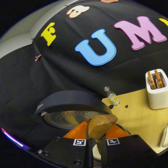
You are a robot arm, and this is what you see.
How far into the scene is the lid near <71, 109>, counting from the camera? -> 5.0 inches
Measure the straight-line distance from the white chopstick holder near <158, 94> to the lid near <71, 109>. -> 15.0 inches
how far the small bottle near <112, 97> from the spot at <143, 56> -> 17.7 inches
What is the direct line distance between the spot at <95, 107> and the spot at <128, 40>? -> 22.6 inches
Need to know the nearer one: the white chopstick holder near <158, 94> or the small bottle near <112, 97>. -> the white chopstick holder
Tell me the distance from the viewpoint to the spot at <143, 56>. -> 15.4 inches
The spot at <95, 107> vs the spot at <67, 136>: how much deeper into the scene is the first? -> 2.0 inches
Relative to the camera, is the spot at <122, 48> nearer than the spot at <77, 41>? -> yes
